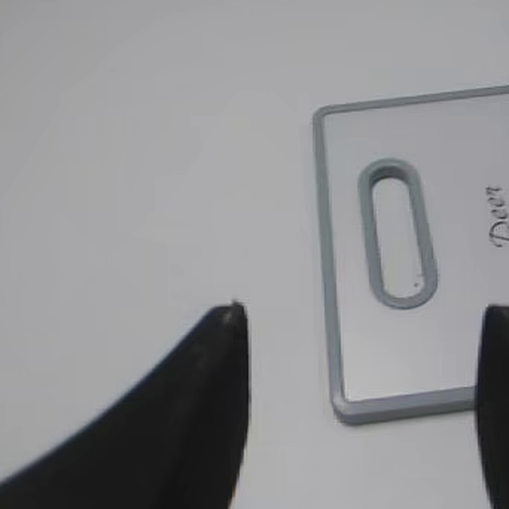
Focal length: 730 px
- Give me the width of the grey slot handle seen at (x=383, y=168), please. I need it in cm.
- Close to 3.8 cm.
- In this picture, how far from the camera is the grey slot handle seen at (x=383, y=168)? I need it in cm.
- That's 48.5 cm.
